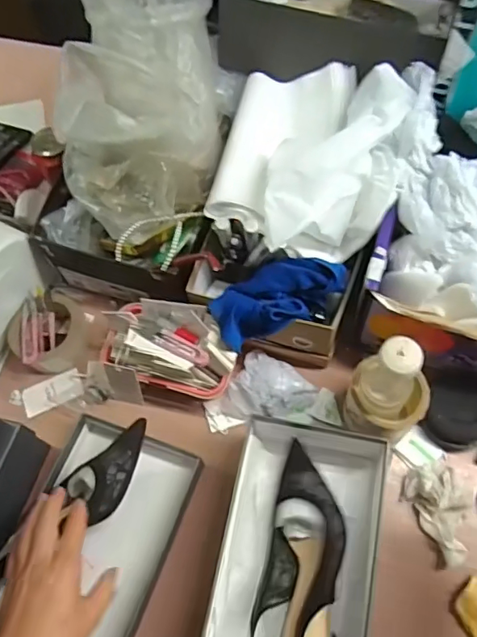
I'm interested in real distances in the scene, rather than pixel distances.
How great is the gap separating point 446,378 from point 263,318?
0.810ft

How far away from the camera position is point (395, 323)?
0.589 meters

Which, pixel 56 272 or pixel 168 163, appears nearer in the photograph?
pixel 168 163

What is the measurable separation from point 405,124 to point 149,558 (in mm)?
573

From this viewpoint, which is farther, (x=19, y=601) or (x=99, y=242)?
(x=99, y=242)

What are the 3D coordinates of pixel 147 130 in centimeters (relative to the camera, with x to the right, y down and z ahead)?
(-9.8, -20.2, 57.6)

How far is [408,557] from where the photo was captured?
1.860ft

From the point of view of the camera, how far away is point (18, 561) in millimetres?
422

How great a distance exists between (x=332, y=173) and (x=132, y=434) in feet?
1.208

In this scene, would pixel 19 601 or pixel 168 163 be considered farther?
pixel 168 163

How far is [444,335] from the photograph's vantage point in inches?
22.11

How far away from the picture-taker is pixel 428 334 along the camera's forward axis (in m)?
0.575

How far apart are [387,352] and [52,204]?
474 mm

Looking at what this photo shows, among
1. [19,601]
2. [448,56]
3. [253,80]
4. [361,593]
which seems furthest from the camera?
[253,80]

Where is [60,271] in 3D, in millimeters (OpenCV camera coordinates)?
(-253, -65, 744)

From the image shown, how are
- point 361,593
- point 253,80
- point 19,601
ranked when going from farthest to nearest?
point 253,80, point 361,593, point 19,601

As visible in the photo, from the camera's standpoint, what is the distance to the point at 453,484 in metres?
0.565

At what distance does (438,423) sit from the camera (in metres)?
0.580

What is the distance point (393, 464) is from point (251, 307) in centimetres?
25.9

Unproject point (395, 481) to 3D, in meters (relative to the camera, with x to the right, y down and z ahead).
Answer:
(0.190, 0.198, 0.599)

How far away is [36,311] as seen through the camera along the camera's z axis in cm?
70.9

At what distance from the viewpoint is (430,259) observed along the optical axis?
0.575 meters

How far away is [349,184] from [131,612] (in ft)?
1.732
